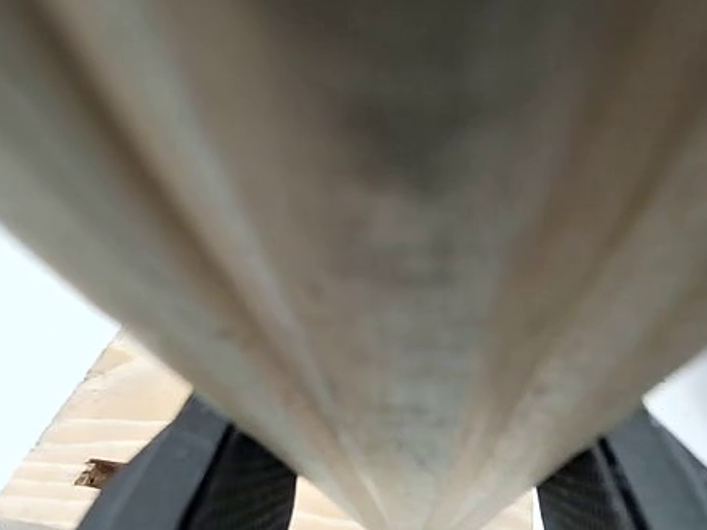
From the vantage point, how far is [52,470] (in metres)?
0.191

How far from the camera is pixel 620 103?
36 mm

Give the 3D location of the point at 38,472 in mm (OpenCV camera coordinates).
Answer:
(-119, 79, 192)

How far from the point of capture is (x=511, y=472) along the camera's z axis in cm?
6.9

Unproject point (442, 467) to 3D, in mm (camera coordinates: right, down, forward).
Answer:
(13, 30, 69)

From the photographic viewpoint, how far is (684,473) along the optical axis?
2.12 inches

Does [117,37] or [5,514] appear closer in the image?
[117,37]

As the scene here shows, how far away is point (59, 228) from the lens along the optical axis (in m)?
0.047

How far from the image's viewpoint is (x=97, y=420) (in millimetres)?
201

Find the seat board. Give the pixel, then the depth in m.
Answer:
[52,489], 0.186 m

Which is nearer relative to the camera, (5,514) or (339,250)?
(339,250)

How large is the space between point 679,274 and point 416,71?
0.103 feet

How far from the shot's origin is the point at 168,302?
2.02 inches

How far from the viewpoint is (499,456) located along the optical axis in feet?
0.216

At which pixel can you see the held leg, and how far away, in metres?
(388, 192), 0.041 metres

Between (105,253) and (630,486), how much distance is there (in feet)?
0.204

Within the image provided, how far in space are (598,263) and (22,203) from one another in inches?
2.07

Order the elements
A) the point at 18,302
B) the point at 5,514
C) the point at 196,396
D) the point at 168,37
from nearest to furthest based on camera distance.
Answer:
the point at 168,37 → the point at 196,396 → the point at 5,514 → the point at 18,302
